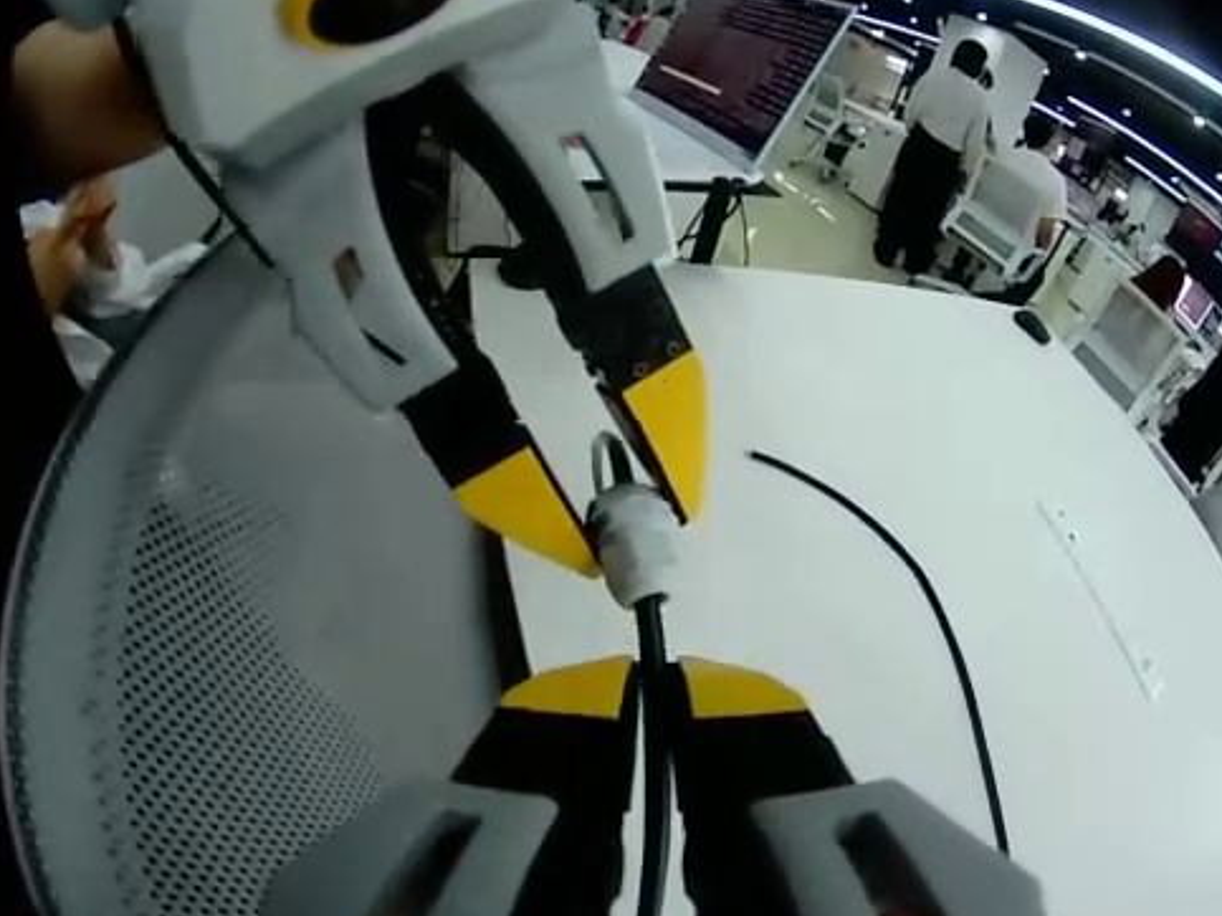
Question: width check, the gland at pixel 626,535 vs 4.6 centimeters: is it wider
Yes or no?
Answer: no

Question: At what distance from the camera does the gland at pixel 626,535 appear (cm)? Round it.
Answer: 12

